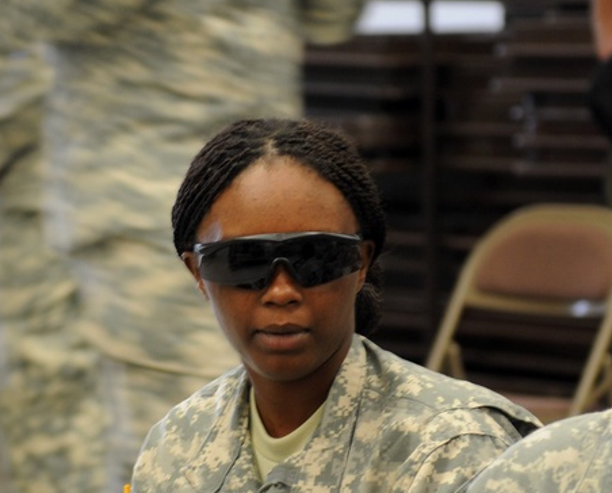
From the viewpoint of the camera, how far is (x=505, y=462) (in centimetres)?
285

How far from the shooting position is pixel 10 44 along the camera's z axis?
21.7ft

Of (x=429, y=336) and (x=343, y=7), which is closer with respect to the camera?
(x=343, y=7)

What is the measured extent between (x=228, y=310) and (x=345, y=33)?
1838mm

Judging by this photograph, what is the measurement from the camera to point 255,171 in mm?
3443

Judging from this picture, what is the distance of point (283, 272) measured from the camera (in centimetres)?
332

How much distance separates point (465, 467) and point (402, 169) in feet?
23.2

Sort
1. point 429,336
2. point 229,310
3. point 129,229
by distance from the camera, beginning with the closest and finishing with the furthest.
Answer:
point 229,310, point 129,229, point 429,336

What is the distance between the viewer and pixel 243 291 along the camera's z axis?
3345 millimetres

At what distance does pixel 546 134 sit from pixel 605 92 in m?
3.13

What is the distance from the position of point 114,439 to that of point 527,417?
1607mm

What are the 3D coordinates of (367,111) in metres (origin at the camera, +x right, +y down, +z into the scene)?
(0.18, -0.39, 10.22)

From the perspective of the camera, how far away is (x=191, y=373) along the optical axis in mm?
4797

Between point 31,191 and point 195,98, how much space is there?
5.83ft

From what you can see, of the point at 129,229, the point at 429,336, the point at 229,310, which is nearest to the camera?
the point at 229,310

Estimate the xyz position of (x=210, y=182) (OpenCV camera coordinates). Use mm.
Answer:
(-94, -63, 3472)

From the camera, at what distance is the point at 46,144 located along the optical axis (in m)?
5.13

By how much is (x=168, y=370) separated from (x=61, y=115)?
1.42 feet

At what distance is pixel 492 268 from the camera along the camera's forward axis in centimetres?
813

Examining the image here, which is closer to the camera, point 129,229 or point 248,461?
point 248,461

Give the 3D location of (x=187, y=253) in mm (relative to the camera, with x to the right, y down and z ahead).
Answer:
(-119, 8, 3550)

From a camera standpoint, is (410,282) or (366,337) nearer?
(366,337)

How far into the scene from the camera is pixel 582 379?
759cm
